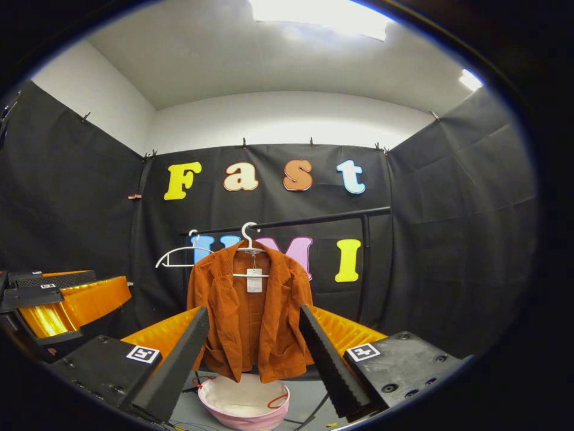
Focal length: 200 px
Comparing how far pixel (350, 281) and the rust-orange corduroy jacket at (252, 317) are from the camera, the nearer is the rust-orange corduroy jacket at (252, 317).
Comparing how far pixel (339, 154) and pixel (212, 268) are from the camera, the nearer is pixel (212, 268).
Comparing how far pixel (348, 122) and the black rail at (310, 221) are from the camera, the nearer is the black rail at (310, 221).
Comparing how far pixel (369, 151) and pixel (393, 126) are from the camera, the nearer is pixel (369, 151).
From where the picture was taken, pixel (208, 166) is about 1.22 m away.
